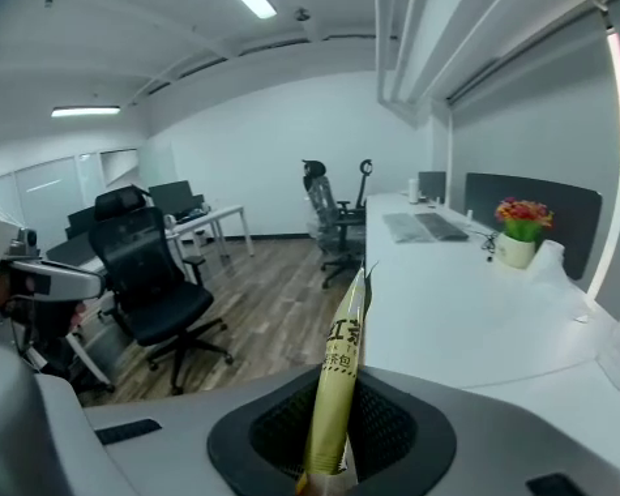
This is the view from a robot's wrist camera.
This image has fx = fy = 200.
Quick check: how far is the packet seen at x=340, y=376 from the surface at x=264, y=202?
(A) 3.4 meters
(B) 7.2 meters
A
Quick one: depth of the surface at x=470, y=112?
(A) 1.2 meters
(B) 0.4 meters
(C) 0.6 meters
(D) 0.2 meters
A
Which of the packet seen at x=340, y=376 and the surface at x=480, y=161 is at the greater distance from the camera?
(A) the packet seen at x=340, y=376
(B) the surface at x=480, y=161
B
